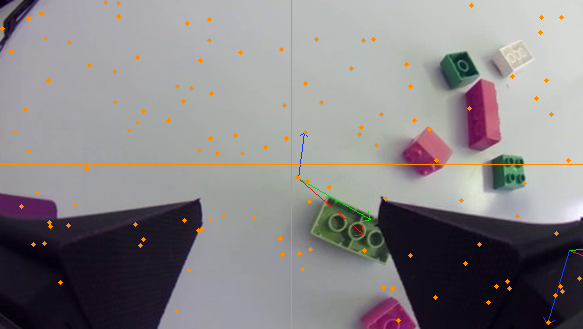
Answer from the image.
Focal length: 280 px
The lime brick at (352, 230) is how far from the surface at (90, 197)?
about 9.6 in
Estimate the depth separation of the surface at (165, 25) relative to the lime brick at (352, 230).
about 2.6 in
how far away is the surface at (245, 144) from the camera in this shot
about 9.5 in
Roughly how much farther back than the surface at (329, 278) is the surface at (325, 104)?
about 1.4 in
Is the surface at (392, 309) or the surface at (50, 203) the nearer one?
the surface at (392, 309)
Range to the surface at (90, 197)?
about 8.9 in
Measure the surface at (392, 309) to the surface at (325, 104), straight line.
about 7.2 in
